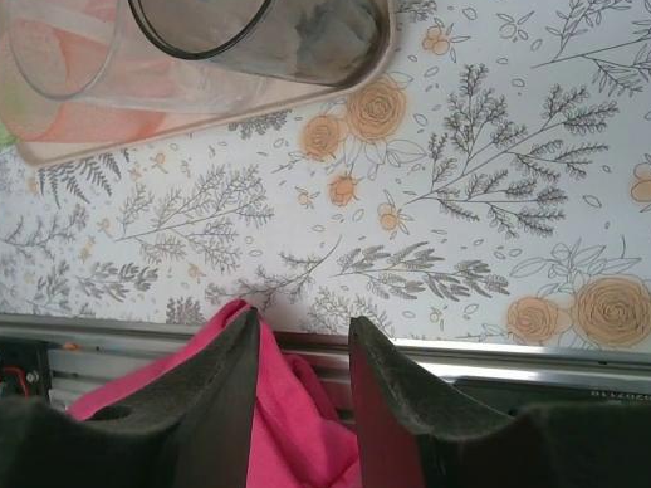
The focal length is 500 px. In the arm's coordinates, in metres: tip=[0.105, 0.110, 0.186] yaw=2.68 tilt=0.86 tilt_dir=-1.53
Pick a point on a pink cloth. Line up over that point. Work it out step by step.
Pink cloth: pixel (294, 465)
Where the gripper would land: (448, 257)
Offset right in the image ≈ -0.080 m
Offset up in the image ≈ -0.135 m
Image right, in the arm's axes = (cos(yaw), sin(yaw)) = (cos(2.68), sin(2.68)) = (-0.895, 0.445)
Image up, in the arm's axes = (-sin(yaw), cos(yaw)) = (-0.445, -0.895)
Move = offset right · image right + offset up · image up = -0.080 · (-0.895, 0.445) + (-0.135) · (-0.445, -0.895) = (0.132, 0.085) m
Goal = tip + move = (0.105, 0.110) + (0.132, 0.085) = (0.237, 0.195) m
Distance to move = √(0.132² + 0.085²) = 0.157 m
Lined up before the move (within 0.02 m)? 0.157 ≥ 0.02, so no
